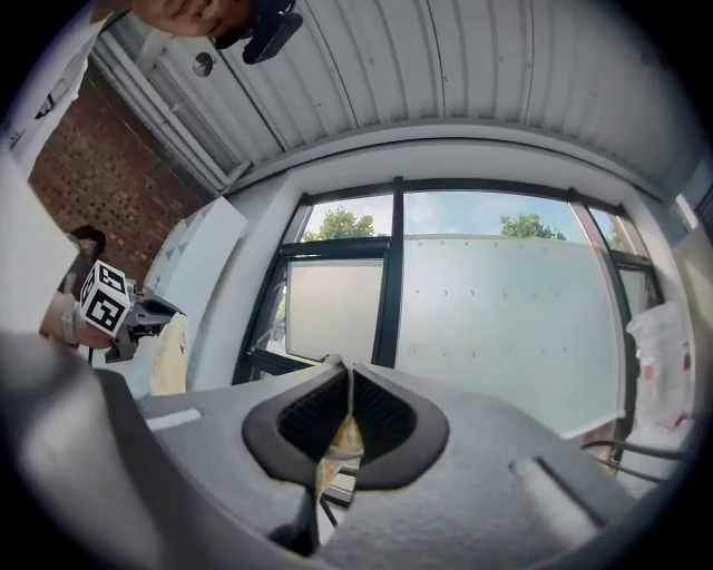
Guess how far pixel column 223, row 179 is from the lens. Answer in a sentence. Along the camera's viewing axis, pixel column 223, row 179 is 130.0 cm out.
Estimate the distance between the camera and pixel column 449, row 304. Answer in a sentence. The distance from the camera to pixel column 449, row 304 is 81.9 cm.
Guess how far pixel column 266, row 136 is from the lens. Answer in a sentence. The depth at pixel column 266, row 136 is 122.9 cm.
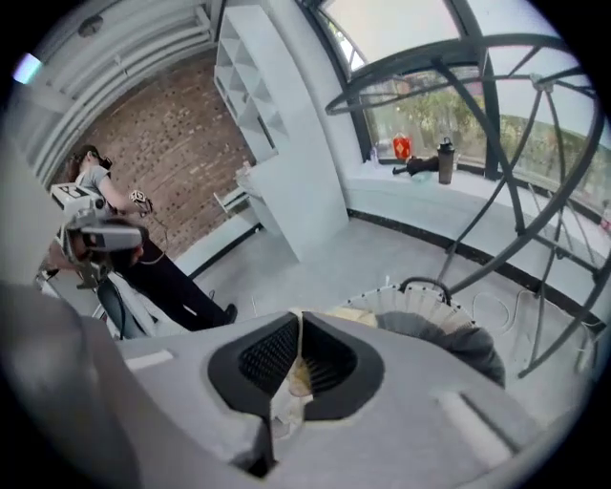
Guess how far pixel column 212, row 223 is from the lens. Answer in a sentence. Along the camera's viewing axis, pixel column 212, row 223 is 164.9 cm out.
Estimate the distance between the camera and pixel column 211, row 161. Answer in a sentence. The distance from the camera to pixel column 211, row 161 is 137.6 cm.
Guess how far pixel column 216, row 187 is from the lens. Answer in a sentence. The depth at pixel column 216, row 187 is 152.3 cm.
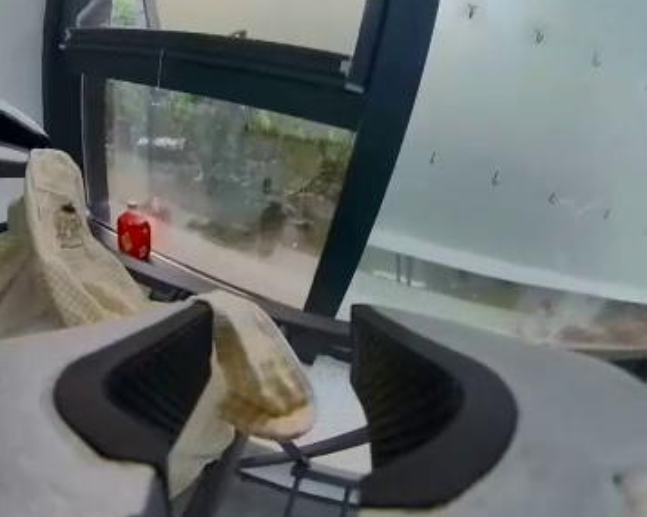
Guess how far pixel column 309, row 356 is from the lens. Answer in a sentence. Along the camera's viewing axis, pixel column 309, row 356 is 75.1 cm out.
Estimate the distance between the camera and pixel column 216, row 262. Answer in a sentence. The distance from the camera to pixel column 216, row 262 is 82.4 cm.
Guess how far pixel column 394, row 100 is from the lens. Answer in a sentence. The depth at pixel column 394, row 100 is 38.5 cm.
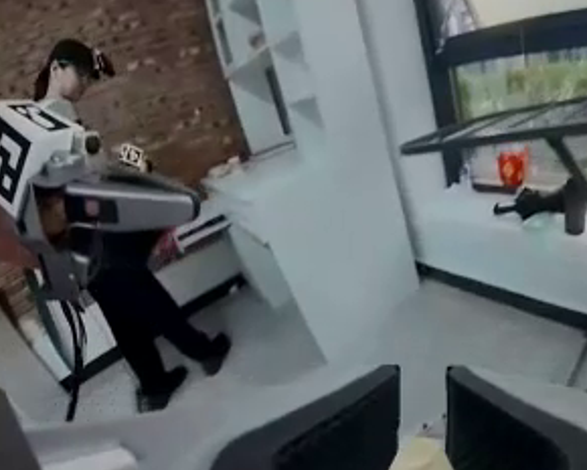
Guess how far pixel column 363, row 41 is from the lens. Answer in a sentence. Along the camera's viewing axis, pixel column 363, row 41 is 102.3 cm out.
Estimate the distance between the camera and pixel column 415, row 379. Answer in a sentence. The distance from the camera to pixel column 415, row 379 is 97.8 cm.
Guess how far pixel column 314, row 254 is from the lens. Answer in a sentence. The depth at pixel column 314, row 254 is 112.0 cm.
